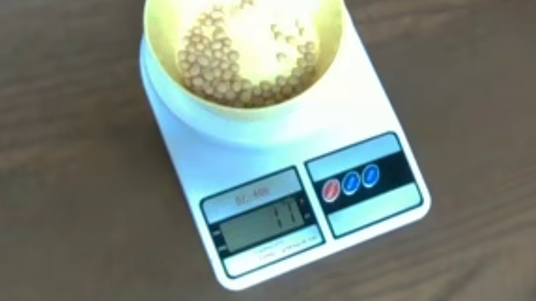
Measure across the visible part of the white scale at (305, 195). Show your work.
True size ~ 15.1 cm
Edges: (176, 171), (383, 90)
Size in pixels = sqrt((383 - 176)**2 + (171 - 90)**2) = 222 px
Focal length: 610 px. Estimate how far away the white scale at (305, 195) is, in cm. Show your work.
Distance = focal length * true size / size in pixels = 610 * 15.1 / 222 = 41.5 cm
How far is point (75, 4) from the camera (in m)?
0.437
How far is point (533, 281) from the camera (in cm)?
41.9
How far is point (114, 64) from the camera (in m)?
0.428
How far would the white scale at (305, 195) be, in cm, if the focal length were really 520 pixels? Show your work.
Distance = focal length * true size / size in pixels = 520 * 15.1 / 222 = 35.4 cm
